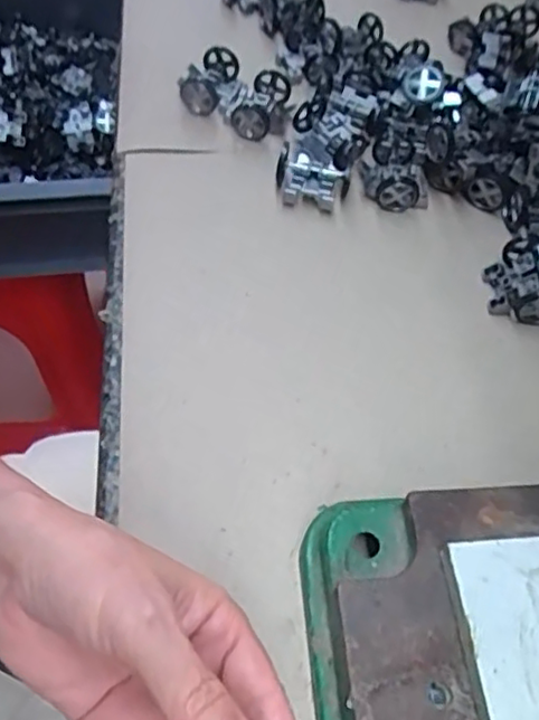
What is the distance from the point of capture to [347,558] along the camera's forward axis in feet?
0.961

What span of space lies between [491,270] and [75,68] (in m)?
0.555

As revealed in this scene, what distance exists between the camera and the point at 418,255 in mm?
426

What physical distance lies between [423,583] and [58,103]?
638mm

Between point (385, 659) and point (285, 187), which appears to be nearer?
point (385, 659)

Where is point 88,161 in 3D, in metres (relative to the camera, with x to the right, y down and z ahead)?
(-0.195, -0.215, 0.730)

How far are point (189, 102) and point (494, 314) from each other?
252mm

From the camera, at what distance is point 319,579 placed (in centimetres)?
30.0

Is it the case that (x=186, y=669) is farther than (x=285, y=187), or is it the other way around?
(x=285, y=187)

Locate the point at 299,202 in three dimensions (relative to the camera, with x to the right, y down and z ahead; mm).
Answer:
(19, -101, 434)

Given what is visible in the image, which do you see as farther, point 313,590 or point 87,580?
point 313,590

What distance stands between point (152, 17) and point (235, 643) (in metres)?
0.540

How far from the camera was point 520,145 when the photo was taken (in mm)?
429

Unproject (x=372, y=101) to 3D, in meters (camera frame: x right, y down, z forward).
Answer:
(0.073, -0.183, 0.473)

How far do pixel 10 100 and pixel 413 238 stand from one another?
1.610 feet

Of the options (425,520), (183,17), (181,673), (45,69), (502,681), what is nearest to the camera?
(181,673)

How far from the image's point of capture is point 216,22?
1.827ft

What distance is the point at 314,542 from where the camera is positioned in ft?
1.016

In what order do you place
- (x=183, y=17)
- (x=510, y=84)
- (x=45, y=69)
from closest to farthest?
1. (x=510, y=84)
2. (x=183, y=17)
3. (x=45, y=69)

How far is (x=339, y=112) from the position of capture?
1.535ft

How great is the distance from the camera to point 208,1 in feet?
1.846

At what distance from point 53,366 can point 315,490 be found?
53.9cm

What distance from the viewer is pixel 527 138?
42.6 centimetres
